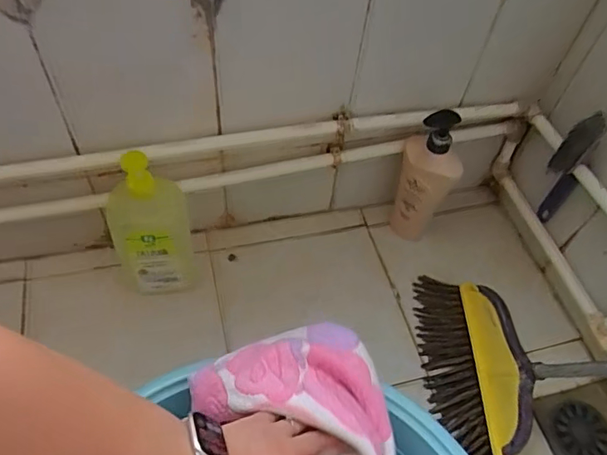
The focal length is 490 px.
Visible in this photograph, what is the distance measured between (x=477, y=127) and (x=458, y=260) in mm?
248

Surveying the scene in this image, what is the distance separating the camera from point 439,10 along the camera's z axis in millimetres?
671

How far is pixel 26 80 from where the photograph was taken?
22.51 inches

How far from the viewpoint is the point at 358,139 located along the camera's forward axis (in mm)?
814

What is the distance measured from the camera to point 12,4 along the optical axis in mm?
500

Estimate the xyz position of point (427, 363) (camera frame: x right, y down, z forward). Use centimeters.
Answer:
(19.9, 21.9, 78.8)

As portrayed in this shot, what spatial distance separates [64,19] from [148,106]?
144 mm

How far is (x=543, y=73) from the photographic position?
79.9 cm

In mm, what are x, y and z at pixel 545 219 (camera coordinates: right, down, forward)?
(438, -14, 883)

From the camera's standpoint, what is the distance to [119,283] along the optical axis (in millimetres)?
809

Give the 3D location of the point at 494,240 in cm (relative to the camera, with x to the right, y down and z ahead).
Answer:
(37.2, 2.5, 95.2)

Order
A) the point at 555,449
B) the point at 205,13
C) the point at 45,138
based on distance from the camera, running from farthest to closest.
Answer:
1. the point at 555,449
2. the point at 45,138
3. the point at 205,13

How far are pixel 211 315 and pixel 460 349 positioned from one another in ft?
1.341

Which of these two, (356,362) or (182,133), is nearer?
(356,362)

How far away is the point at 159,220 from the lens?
0.691m

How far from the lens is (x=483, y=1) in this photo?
0.676 meters

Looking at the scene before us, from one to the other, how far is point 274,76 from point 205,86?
0.138 m

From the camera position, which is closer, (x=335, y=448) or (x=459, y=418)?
(x=335, y=448)

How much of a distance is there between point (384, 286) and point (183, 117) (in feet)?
1.464

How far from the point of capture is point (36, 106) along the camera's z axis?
601 mm

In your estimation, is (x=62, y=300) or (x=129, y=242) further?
(x=62, y=300)

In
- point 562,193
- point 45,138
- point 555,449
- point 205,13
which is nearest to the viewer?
point 205,13

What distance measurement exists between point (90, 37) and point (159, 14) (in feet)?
0.270
